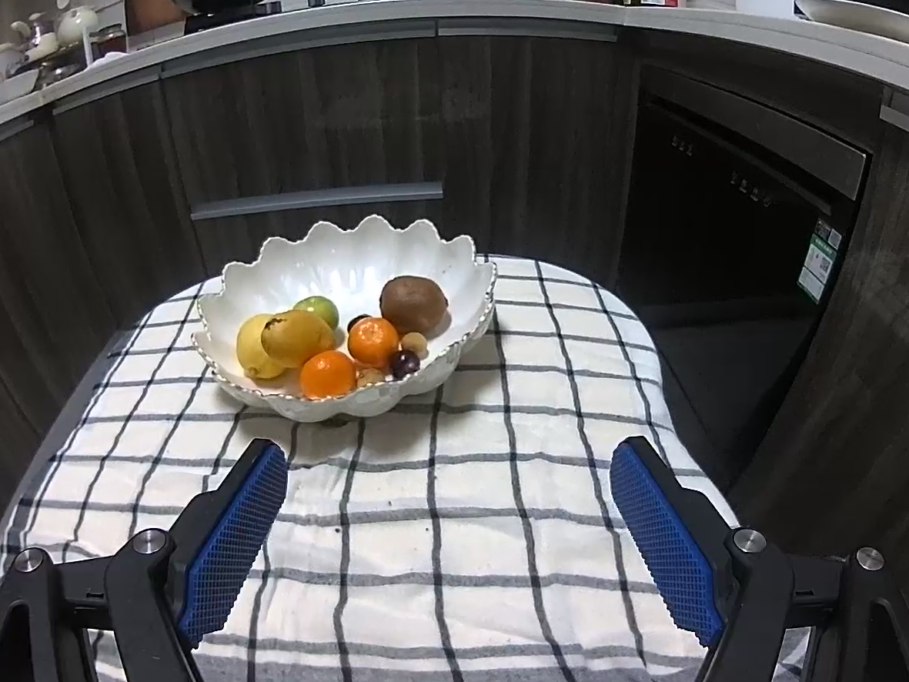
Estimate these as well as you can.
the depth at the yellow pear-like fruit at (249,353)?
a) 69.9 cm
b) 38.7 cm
b) 38.7 cm
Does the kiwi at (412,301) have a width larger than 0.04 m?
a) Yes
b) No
a) Yes
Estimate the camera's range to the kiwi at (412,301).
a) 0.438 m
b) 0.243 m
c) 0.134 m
a) 0.438 m
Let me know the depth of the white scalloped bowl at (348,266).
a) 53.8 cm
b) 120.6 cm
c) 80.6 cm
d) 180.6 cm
a) 53.8 cm
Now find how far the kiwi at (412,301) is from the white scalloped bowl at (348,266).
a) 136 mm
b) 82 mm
a) 136 mm
